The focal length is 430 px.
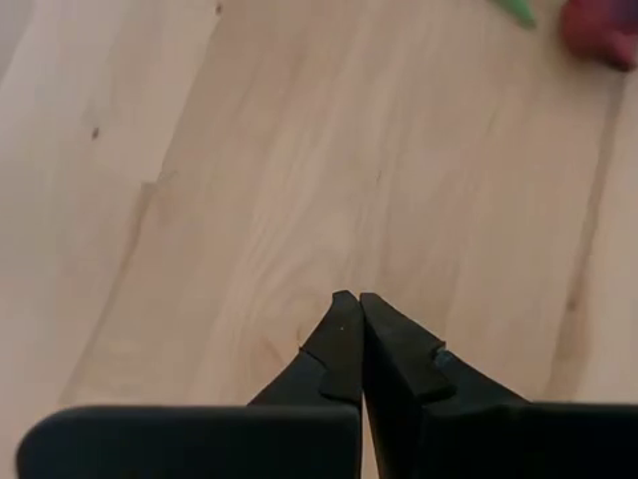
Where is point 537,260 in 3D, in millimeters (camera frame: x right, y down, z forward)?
(94, 9, 186)

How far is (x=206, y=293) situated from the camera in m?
0.19

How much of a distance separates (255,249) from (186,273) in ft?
0.11

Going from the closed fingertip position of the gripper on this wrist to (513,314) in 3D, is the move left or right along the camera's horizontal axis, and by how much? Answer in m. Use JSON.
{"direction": "right", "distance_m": 0.073}

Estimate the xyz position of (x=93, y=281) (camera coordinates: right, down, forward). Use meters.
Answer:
(-0.102, 0.019, 0.192)

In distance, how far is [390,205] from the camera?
19.2 cm

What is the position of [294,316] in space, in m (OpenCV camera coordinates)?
(-0.011, 0.033, 0.186)

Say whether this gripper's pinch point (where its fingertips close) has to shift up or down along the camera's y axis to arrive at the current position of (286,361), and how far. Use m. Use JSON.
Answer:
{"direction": "down", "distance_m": 0.032}

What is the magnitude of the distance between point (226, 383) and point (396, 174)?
0.12 meters

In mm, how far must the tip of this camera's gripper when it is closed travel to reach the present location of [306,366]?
43

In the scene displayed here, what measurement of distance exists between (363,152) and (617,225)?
115 mm

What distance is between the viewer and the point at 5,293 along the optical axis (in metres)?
0.19

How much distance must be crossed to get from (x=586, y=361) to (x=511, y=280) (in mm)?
44

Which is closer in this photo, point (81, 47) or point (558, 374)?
point (558, 374)

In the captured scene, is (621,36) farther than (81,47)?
No

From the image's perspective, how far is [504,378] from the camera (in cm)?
17.8

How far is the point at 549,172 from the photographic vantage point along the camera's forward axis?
19.2 cm

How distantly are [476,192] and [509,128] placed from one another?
0.112 feet

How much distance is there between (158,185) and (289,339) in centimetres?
9.3

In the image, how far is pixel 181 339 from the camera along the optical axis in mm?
187

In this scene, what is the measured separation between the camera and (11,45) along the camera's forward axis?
21.4 cm

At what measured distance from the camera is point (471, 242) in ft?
0.62

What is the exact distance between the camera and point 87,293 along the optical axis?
0.629 ft

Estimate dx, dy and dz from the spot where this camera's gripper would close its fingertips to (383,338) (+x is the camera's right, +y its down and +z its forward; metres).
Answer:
(0.003, -0.002, -0.032)
